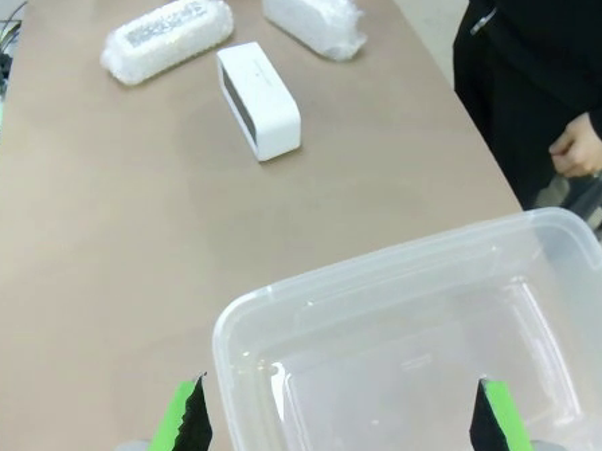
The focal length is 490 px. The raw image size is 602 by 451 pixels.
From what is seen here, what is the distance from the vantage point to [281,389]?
1.348 ft

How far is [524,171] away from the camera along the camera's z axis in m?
0.795

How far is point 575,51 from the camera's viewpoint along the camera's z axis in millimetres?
536

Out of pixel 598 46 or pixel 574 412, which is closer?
pixel 574 412

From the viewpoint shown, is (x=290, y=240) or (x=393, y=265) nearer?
(x=393, y=265)

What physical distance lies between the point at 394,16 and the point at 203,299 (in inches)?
19.02

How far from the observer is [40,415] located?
1.309 ft

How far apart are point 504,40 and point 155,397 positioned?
0.631 m

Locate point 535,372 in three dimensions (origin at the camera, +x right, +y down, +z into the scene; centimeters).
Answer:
(22.2, 13.8, 41.1)

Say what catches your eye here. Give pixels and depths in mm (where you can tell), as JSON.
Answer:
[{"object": "unwrapped clock", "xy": [258, 101], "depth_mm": 484}, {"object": "clear plastic bin", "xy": [422, 246]}]

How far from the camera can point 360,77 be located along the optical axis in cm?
59.5

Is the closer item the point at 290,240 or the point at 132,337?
the point at 132,337

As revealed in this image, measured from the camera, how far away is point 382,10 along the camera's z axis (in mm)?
666

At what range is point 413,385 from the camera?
16.10 inches

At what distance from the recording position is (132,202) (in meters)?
0.512

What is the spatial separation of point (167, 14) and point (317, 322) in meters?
0.454

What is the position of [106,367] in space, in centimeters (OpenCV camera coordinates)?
(-18.5, 13.2, 42.4)

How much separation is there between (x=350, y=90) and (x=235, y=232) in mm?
233
